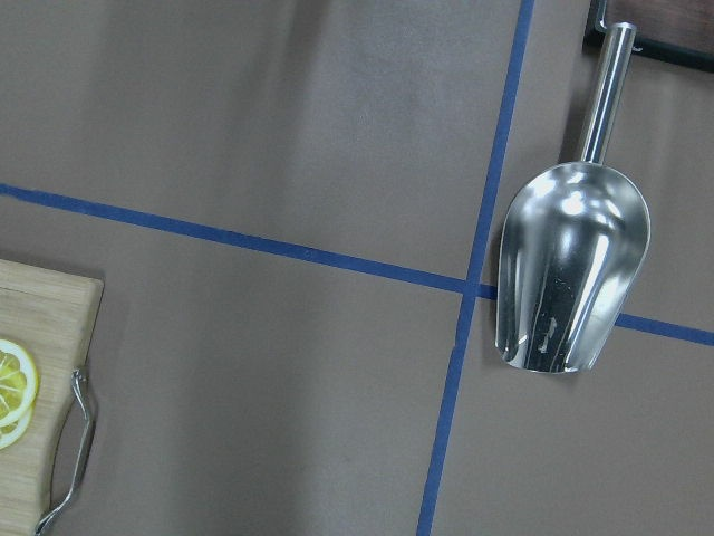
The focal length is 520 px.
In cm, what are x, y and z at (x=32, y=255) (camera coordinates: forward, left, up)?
(37.2, 23.5, 0.8)

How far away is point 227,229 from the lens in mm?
377

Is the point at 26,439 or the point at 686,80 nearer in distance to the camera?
the point at 26,439

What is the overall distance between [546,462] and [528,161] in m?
0.221

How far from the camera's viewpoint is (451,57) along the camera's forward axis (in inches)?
15.36

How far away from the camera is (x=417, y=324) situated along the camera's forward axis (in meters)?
0.377

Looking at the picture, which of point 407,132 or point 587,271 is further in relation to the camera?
point 407,132

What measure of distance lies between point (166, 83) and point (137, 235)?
0.377 ft

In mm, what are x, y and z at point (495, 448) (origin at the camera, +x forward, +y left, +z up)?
(372, -99, -131)

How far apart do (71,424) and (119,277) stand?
0.355 ft

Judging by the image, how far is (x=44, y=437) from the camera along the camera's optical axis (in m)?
0.349

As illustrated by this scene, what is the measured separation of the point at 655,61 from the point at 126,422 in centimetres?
47.5

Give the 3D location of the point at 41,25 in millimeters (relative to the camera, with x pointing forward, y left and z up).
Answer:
(383, 236, 180)

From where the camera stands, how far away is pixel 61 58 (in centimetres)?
38.2

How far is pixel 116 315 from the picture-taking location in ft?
1.217

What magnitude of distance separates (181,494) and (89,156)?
25.2 centimetres

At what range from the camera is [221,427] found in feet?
1.208

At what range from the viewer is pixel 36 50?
382 mm

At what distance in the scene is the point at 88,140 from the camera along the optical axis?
0.378 metres

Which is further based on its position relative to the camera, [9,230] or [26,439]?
[9,230]

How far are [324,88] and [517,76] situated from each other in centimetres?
14.6
